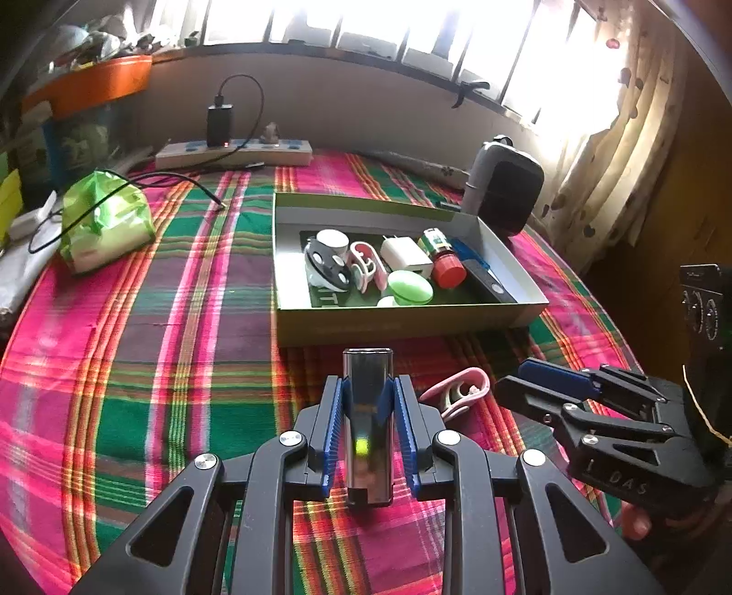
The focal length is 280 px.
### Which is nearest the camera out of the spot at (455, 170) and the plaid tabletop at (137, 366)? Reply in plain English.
Between the spot at (455, 170) and the plaid tabletop at (137, 366), the one more in the foreground is the plaid tabletop at (137, 366).

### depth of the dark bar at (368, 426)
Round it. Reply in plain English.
The distance from the camera to the dark bar at (368, 426) comes out to 4 inches.

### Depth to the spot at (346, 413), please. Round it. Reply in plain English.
The distance between the lens and the spot at (346, 413) is 4 inches.

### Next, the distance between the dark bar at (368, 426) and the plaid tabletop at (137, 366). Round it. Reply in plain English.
The segment joining the dark bar at (368, 426) and the plaid tabletop at (137, 366) has a length of 6 inches.

